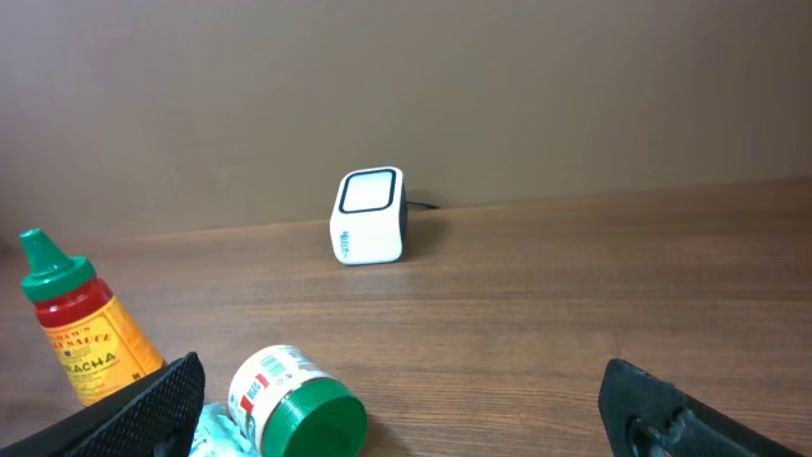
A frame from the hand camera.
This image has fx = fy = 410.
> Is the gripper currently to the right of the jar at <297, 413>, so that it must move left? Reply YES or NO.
YES.
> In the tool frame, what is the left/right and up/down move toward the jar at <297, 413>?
It's 0.062 meters left and 0.127 meters down.
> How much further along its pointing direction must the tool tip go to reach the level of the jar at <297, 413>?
The jar at <297, 413>: 0.100 meters.
